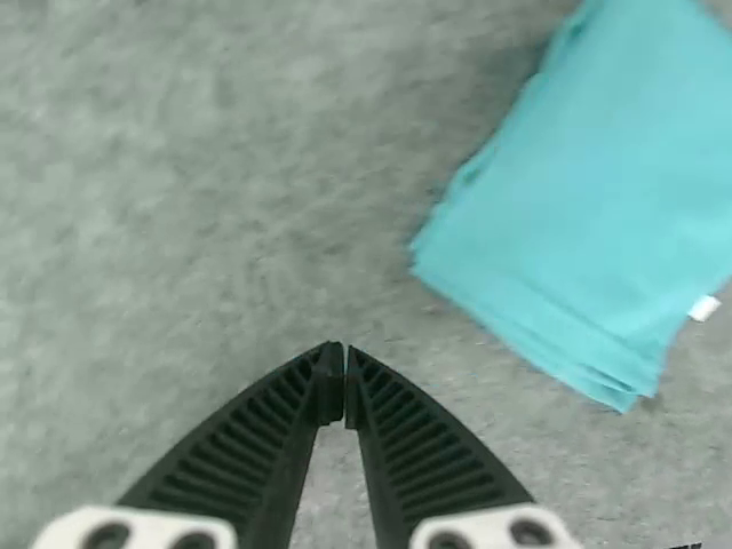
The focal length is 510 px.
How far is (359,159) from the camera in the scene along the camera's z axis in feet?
0.792

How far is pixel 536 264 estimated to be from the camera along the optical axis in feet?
0.791

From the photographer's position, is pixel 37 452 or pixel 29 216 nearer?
pixel 29 216

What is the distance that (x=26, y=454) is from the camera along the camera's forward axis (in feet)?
0.844

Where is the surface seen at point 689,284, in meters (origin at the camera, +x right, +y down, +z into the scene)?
(0.153, 0.004, 0.255)

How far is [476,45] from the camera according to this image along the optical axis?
0.235m

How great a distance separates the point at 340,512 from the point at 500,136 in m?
0.212

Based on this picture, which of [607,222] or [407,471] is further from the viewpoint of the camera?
[607,222]

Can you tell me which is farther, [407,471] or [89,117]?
[89,117]

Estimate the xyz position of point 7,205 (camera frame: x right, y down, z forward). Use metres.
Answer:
(-0.165, -0.031, 0.230)

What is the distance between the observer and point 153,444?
26.2 cm

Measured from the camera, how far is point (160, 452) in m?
0.263

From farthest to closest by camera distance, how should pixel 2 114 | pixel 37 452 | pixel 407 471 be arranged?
pixel 37 452
pixel 2 114
pixel 407 471

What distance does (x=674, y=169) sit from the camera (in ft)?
0.784

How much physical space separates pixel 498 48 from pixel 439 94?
33 mm

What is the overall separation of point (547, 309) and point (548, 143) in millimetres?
76

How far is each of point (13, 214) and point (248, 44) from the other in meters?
0.130

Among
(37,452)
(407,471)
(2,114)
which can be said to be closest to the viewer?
(407,471)

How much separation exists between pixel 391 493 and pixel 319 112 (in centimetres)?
18.7

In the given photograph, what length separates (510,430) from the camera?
0.932ft

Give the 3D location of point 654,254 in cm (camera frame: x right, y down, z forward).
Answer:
(13.2, -1.0, 24.8)

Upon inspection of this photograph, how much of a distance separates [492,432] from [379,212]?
0.450 ft

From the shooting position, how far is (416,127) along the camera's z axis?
241mm
